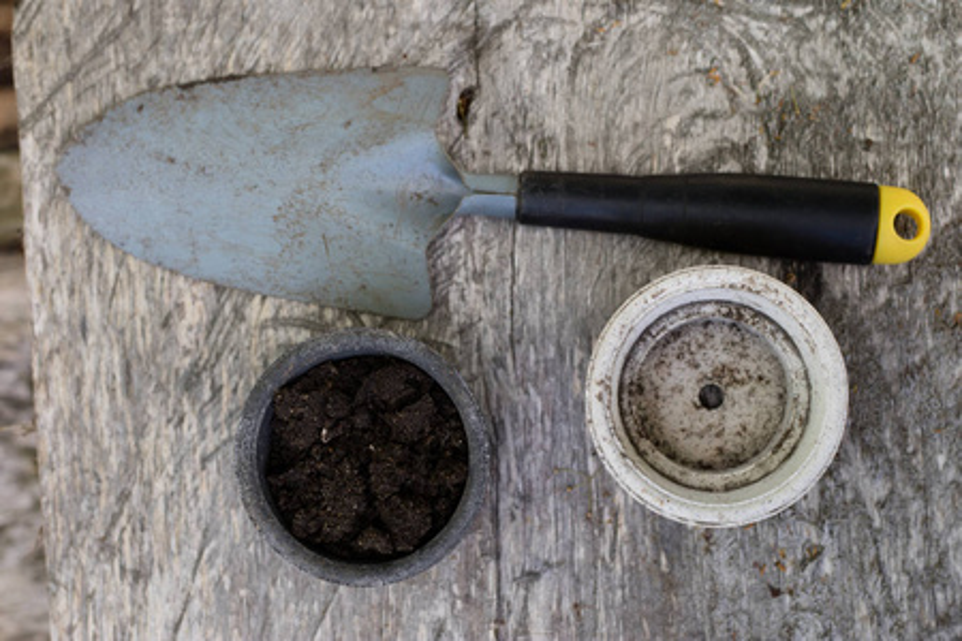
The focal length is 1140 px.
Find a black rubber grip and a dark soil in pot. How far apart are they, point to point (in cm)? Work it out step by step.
Black rubber grip: pixel (715, 210), depth ~ 39.1 cm
Dark soil in pot: pixel (366, 458), depth ~ 39.1 cm
Gap in the image plane ~ 14.7 cm
Depth gap = 39.1 - 39.1 = 0.0 cm
Straight-line distance = sqrt(gap in the image plane**2 + depth gap**2) = sqrt(14.7**2 + 0.0**2) = 14.7 cm
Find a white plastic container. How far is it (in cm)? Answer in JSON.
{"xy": [717, 396], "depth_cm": 40.5}
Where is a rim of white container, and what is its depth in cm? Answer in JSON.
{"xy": [817, 411], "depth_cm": 38.1}
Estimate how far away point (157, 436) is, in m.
0.43
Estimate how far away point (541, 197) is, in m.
0.40
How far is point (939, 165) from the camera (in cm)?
42.4
